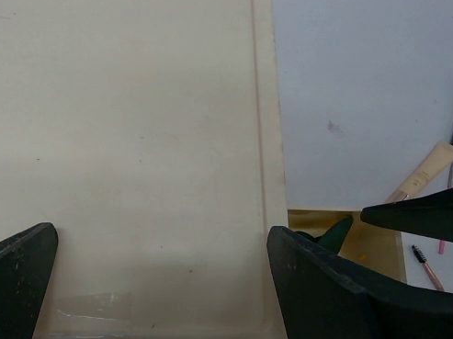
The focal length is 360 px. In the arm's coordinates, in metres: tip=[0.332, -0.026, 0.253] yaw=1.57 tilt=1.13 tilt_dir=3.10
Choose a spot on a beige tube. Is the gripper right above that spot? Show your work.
Beige tube: pixel (425, 171)
Where the gripper would land: (162, 232)
Error right in the picture ≈ 0.308 m
Error up in the picture ≈ 0.104 m
Picture right, in the arm's axes = (cos(yaw), sin(yaw)) = (cos(1.57), sin(1.57)) = (0.001, 1.000)
Picture up, in the arm's axes = (-sin(yaw), cos(yaw)) = (-1.000, 0.001)
Move = error right · picture right + error up · picture up = 0.308 · (0.001, 1.000) + 0.104 · (-1.000, 0.001) = (-0.104, 0.308) m
New position = tip + move = (0.332, -0.026) + (-0.104, 0.308) = (0.228, 0.282) m
Length of the move = √((-0.104)² + 0.308²) = 0.325 m
Lined up (within 0.02 m)? 0.325 ≥ 0.02, so no
